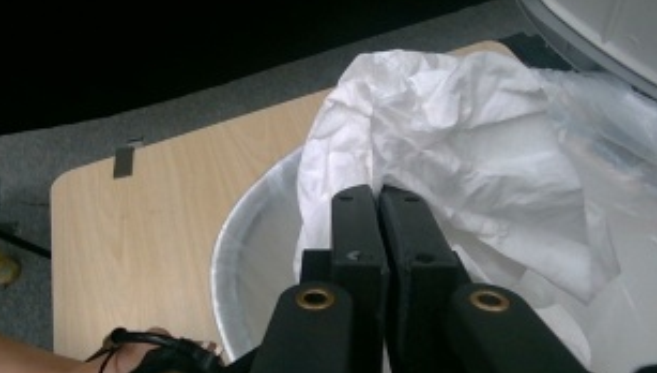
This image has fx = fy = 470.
- foreground pick, the spot at pixel (476,33) vs the spot at pixel (93,88): the spot at pixel (93,88)
- the spot at pixel (311,344) depth value: 60 millimetres
- direct distance the spot at pixel (311,344)–the spot at pixel (219,189): 474 millimetres
